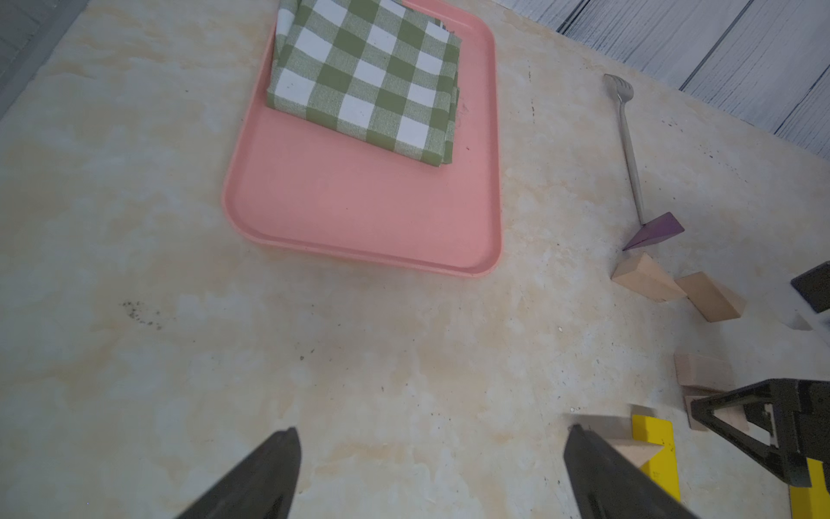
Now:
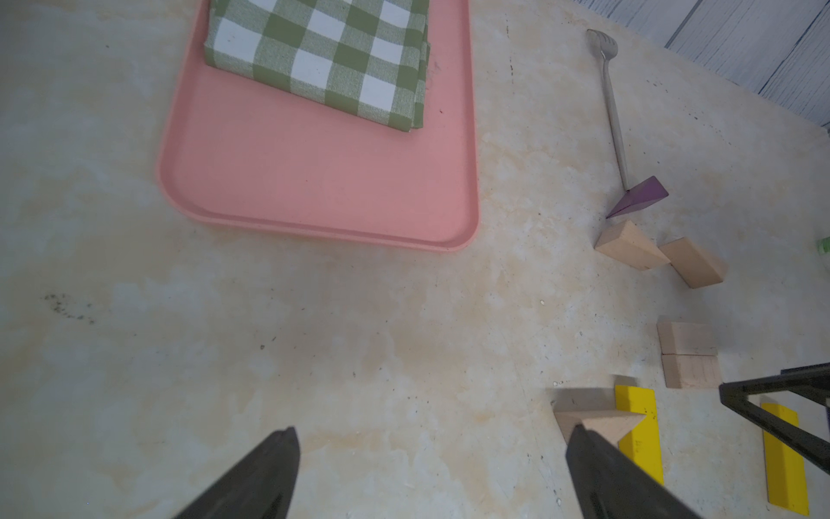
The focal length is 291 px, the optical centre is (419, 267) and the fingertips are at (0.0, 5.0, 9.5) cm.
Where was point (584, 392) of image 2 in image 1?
[601, 419]
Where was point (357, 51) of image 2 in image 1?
[396, 95]
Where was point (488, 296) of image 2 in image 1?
[508, 320]
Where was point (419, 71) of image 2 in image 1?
[449, 112]
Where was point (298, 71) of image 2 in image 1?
[345, 113]
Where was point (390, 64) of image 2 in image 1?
[424, 106]
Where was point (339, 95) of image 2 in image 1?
[379, 134]
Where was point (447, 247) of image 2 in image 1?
[471, 272]
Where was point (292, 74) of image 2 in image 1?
[339, 115]
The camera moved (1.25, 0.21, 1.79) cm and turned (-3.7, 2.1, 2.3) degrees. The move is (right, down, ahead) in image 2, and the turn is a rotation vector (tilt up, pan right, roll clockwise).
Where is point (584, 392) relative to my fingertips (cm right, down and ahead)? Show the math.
In image 1: (601, 419)
Lens distortion: small
Without the rotation = (601, 419) rotated by (3.7, -2.1, -2.3) degrees = (587, 386)
Disparity in y = 386 - 392 = -6 px, too small to triangulate
Depth by eye ≈ 24.5 cm
Right of the camera ≈ 13.9 cm
Down from the camera ≈ 9.8 cm
From the fingertips = (right, down, depth) - fingertips = (13.9, 9.8, 24.5) - (0.0, 5.0, 9.5) = (13.9, 4.8, 15.0) cm
Is that point where the fingertips would close? no
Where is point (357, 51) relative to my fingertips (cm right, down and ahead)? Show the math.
In image 1: (396, 95)
Lens distortion: small
Without the rotation = (396, 95) rotated by (3.7, -2.1, -2.3) degrees = (376, 69)
Disparity in x = 376 - 357 = 19 px
Pixels from centre = 376 - 419 = -43 px
Depth = (focal length · move right - pixels from centre · move ahead) / disparity = (291 · 1.25 - (-43) · 1.79) / 19 = (363.75 - (-76.97)) / 19 = 440.72 / 19 = 23.2 cm
Right of the camera ≈ -5.0 cm
Down from the camera ≈ -16.2 cm
From the fingertips = (right, down, depth) - fingertips = (-5.0, -16.2, 23.2) - (0.0, 5.0, 9.5) = (-5.0, -21.2, 13.7) cm
Is that point where the fingertips would close? no
